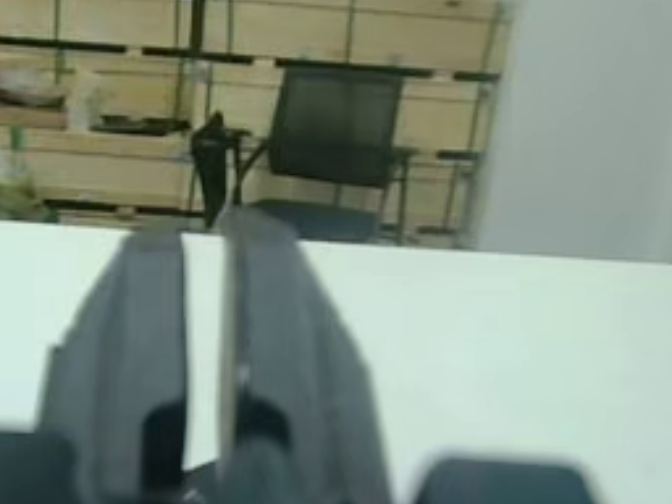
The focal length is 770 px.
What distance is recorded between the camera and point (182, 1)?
9.780 feet

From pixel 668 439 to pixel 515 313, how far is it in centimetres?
18.5

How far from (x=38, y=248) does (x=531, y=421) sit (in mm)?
395

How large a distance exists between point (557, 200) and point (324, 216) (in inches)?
32.81

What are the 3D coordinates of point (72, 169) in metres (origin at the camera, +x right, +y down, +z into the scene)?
(-0.974, -0.312, 2.784)

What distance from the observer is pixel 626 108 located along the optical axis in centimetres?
273.9

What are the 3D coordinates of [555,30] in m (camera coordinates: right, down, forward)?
(0.689, -0.709, 2.697)

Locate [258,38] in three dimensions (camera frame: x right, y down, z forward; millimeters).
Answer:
(-297, -810, 2979)

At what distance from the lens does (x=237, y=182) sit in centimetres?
271.7

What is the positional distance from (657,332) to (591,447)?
21.4 cm

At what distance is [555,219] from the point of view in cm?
283.4

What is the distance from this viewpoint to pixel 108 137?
279.9 centimetres

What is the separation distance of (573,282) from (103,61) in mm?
2664

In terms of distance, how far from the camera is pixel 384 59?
3004 millimetres

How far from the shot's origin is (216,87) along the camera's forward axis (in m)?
3.016

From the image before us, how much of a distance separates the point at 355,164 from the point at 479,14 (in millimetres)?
743

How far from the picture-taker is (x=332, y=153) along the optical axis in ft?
8.948

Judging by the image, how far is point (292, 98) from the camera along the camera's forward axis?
2.696m
